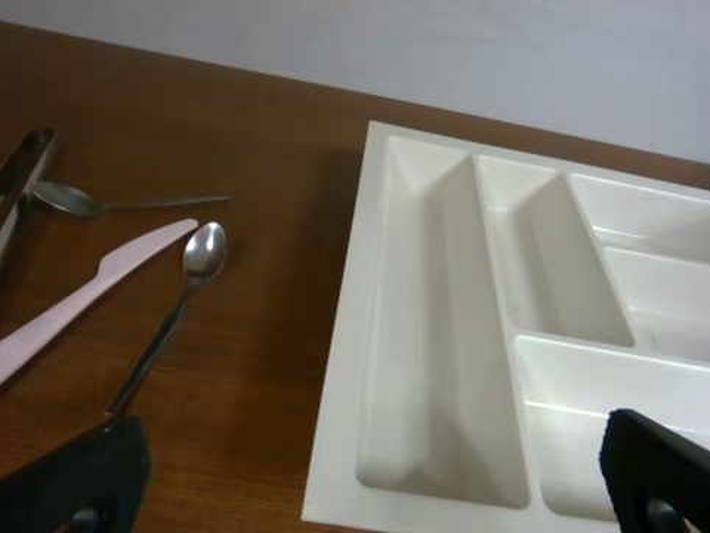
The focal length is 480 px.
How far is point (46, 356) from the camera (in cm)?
25.0
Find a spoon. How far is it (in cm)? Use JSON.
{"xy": [204, 253], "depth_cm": 30.7}
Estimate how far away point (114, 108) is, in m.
0.450
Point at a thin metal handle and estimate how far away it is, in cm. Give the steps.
Position in the image: (167, 326)
Opposite edges: (110, 415), (193, 288)
Apparent size = sqrt((193 - 110)^2 + (415 - 288)^2) = 152 px
True size ≈ 8.9 cm
Distance = focal length * true size / apparent size = 480 * 8.9 / 152 = 28.1 cm
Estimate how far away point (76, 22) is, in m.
0.546
